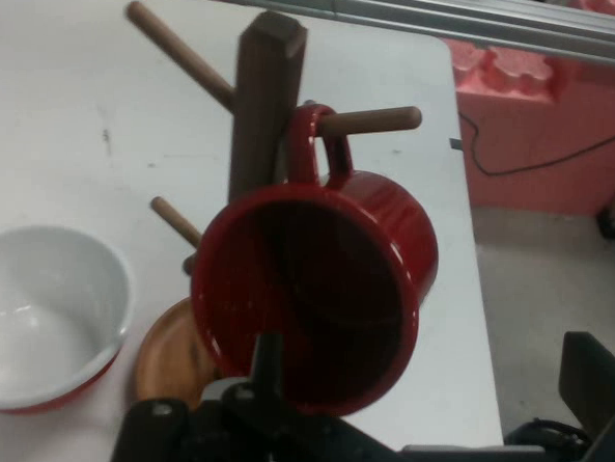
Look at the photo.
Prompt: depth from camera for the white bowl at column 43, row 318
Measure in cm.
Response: 50.8 cm.

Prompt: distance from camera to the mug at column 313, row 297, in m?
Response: 0.335 m.

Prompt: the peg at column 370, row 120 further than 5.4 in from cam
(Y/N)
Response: Y.

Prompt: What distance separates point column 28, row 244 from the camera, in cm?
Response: 48.7 cm.

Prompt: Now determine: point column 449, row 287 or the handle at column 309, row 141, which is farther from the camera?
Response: Point column 449, row 287.

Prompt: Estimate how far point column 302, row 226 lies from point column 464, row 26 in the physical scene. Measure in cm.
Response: 84.2 cm.

